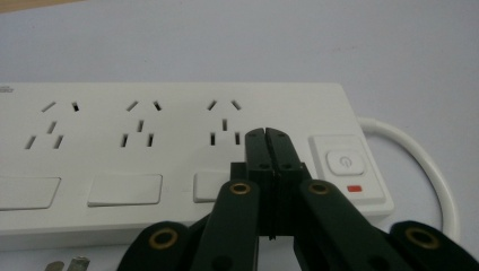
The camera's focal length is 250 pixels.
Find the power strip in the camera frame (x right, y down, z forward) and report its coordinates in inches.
(-2.3, 0.3, 4.6)

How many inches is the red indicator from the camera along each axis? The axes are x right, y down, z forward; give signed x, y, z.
(2.0, 1.0, 4.4)

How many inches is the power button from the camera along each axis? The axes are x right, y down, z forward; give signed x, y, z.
(2.1, 0.5, 4.8)

